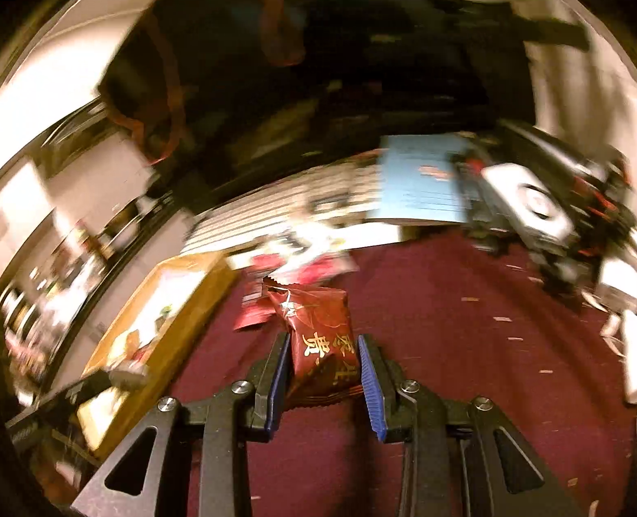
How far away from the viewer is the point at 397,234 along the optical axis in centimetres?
24.4

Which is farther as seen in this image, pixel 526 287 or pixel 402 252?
pixel 402 252

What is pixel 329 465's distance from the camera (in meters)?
0.111

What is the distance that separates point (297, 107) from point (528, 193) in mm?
307

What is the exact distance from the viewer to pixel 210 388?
0.194 m

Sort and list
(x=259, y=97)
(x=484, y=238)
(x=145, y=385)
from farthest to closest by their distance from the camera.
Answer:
(x=259, y=97) → (x=145, y=385) → (x=484, y=238)

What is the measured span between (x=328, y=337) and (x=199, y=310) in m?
0.223

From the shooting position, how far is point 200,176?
45.0 cm

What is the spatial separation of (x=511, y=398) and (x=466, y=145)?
0.279m

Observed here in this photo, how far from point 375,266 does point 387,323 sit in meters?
0.066

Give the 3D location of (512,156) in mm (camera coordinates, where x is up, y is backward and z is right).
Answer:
(104, -178, 188)

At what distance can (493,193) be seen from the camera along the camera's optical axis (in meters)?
0.172

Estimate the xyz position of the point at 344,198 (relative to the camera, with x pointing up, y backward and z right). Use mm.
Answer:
(73, -301, 32)

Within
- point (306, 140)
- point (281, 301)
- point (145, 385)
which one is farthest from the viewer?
point (306, 140)

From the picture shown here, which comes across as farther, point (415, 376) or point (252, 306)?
point (252, 306)

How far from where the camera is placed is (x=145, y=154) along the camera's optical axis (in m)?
0.325

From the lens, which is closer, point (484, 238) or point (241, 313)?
point (484, 238)

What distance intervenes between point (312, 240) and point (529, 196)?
21.0cm

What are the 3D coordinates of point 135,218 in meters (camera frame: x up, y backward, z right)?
(0.214, -1.001, -0.902)

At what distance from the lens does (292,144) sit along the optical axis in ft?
1.205

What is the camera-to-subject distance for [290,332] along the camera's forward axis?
0.111 metres

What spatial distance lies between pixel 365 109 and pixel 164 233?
115.3 cm

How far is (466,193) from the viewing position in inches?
8.01
